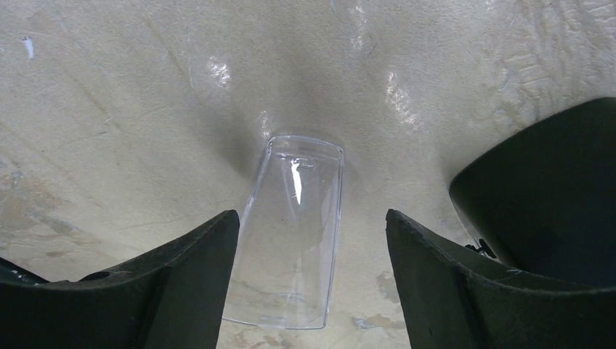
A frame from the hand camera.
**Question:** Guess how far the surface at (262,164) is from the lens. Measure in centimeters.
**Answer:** About 16.2 cm.

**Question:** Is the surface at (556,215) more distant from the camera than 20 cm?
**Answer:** Nope.

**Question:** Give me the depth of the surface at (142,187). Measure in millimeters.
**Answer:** About 169 mm.

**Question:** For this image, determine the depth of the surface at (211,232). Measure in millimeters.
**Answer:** About 112 mm.

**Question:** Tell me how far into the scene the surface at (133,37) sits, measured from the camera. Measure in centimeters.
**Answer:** About 12.5 cm.

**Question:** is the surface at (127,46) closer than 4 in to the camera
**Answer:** Nope.

